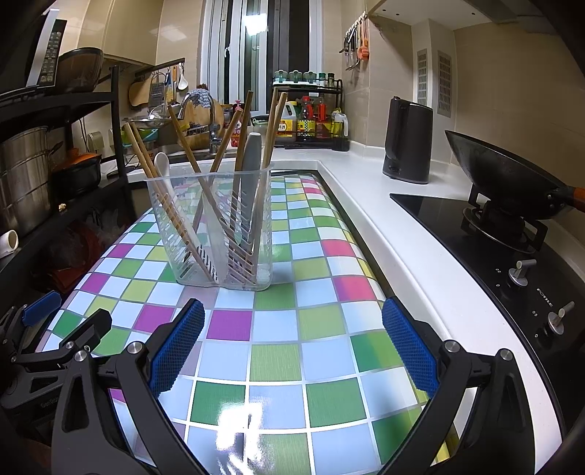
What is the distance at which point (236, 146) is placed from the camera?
3.960 ft

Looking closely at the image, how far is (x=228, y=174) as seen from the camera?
210mm

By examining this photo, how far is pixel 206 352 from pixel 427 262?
278 mm

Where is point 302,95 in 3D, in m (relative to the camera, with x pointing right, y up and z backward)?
(0.059, 0.836, -1.111)

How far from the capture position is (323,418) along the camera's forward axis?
0.142 meters

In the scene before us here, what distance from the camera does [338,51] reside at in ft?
3.252

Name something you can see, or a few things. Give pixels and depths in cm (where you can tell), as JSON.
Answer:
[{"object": "wok", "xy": [505, 172]}, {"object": "black kettle", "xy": [408, 143], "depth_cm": 53.7}, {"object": "grey utensil", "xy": [252, 161], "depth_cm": 20.2}, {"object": "gas hob", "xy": [494, 249]}, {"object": "white counter", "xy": [369, 190], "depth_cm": 48.9}, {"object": "clear plastic utensil holder", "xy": [216, 227]}]

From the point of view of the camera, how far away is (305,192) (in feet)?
1.957

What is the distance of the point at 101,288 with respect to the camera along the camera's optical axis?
25.5 centimetres

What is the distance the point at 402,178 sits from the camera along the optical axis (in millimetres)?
595

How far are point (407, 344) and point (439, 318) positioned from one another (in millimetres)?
125

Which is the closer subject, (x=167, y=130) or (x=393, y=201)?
(x=393, y=201)

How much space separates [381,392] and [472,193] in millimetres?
499

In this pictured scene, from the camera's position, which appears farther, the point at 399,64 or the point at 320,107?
the point at 320,107

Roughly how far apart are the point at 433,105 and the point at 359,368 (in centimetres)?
95.1

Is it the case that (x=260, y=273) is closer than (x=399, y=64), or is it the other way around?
(x=260, y=273)

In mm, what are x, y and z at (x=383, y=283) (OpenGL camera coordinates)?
(127, -61, -291)

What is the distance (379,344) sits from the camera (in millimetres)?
203
